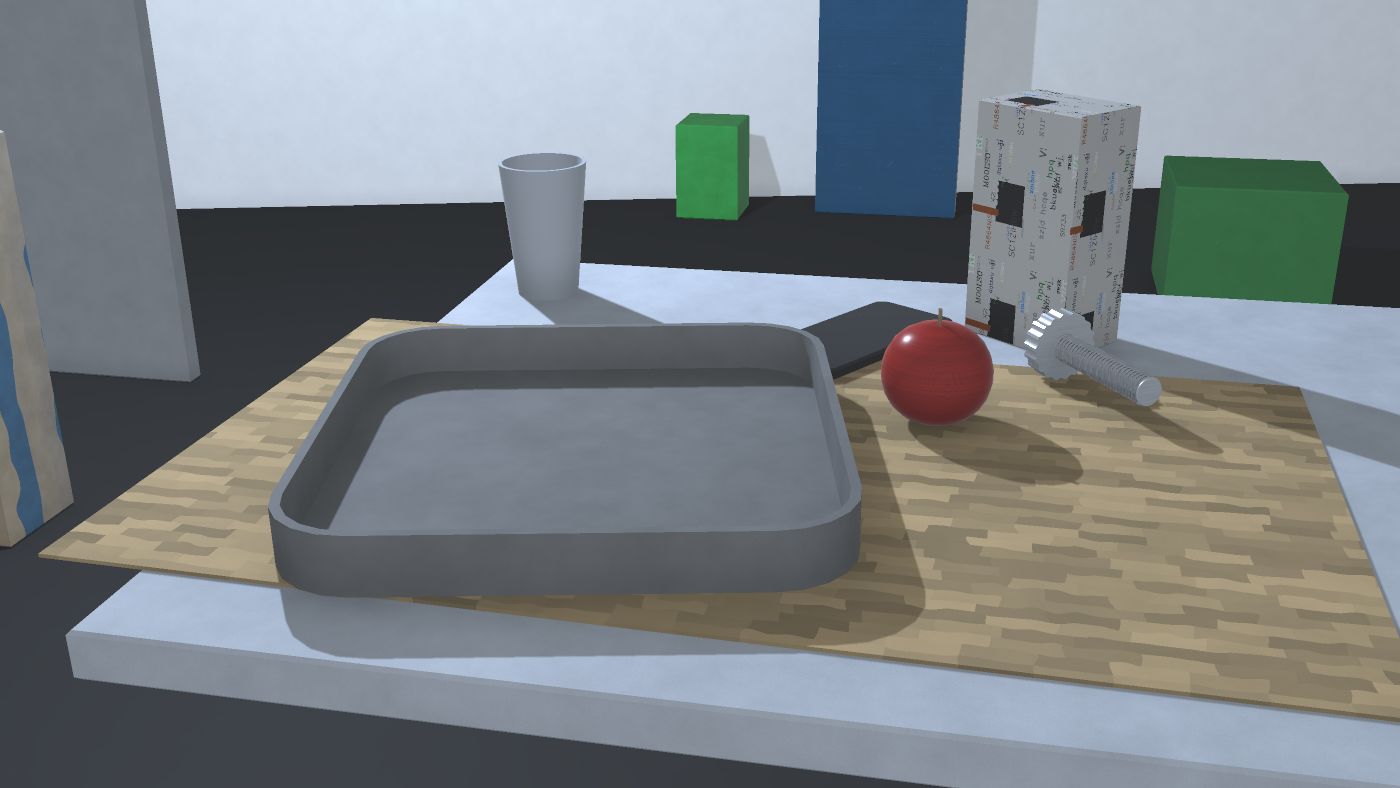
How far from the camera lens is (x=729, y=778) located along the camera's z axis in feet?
5.614

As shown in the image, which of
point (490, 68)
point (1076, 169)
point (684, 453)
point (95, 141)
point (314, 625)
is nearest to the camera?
point (314, 625)

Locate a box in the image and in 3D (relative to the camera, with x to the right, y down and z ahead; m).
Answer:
(1050, 212), at (0.245, -0.127, 1.000)

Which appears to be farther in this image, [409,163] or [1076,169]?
[409,163]

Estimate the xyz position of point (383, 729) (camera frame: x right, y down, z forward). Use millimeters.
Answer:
(-400, 424, 1810)

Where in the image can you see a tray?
(574, 465)

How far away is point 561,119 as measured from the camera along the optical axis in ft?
13.970

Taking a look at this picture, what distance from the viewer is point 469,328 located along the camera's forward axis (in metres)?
0.991

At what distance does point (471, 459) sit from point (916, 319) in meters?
0.385

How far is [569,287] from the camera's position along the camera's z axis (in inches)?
46.06

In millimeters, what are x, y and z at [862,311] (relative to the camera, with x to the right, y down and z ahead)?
(125, -63, 1101)

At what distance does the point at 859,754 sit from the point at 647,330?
43.6 centimetres

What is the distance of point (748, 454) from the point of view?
866 mm

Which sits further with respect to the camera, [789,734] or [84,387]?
[84,387]

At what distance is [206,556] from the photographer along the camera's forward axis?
75.6cm

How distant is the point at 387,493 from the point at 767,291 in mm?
456

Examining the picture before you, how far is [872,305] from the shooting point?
3.655ft

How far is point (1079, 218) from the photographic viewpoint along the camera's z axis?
3.250 ft

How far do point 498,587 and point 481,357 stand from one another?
31.5 cm
